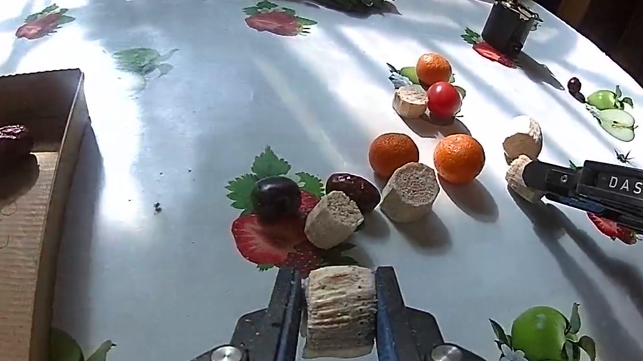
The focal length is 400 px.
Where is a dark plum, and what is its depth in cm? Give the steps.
Location: (275, 196)
Opposite edges: (251, 198), (300, 198)
Apparent size = 300 - 251 = 49 px
Physical size: about 2.6 cm
Distance = focal length * physical size / apparent size = 400 * 2.6 / 49 = 21.2 cm
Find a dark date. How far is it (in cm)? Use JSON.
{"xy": [4, 146], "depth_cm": 18.4}
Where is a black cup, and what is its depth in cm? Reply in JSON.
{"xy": [507, 26], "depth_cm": 43.9}
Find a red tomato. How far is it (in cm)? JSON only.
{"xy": [444, 99], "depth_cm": 30.5}
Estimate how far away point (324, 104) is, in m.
0.302
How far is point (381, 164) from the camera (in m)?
0.246
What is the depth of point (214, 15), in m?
0.377
